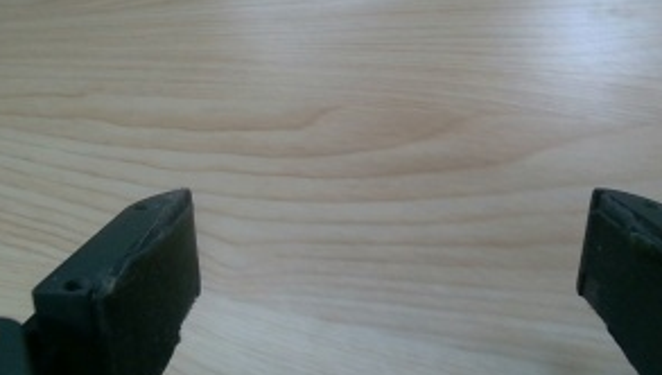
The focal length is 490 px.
In this photo, of the surface at (249, 247) and the surface at (147, 222), the one closer to the camera is the surface at (147, 222).
In this photo, of the surface at (570, 19) and the surface at (319, 263), the one closer to the camera is the surface at (319, 263).
Going straight from the surface at (147, 222) to the surface at (324, 285) covers 7 cm.
Between the surface at (197, 215) and the surface at (7, 12), the one more in the foreground is the surface at (197, 215).
Measured from the camera, the surface at (324, 285) is 15 cm away.
The 3D distance between the surface at (319, 263) and the surface at (7, 12) comes to 32 cm.
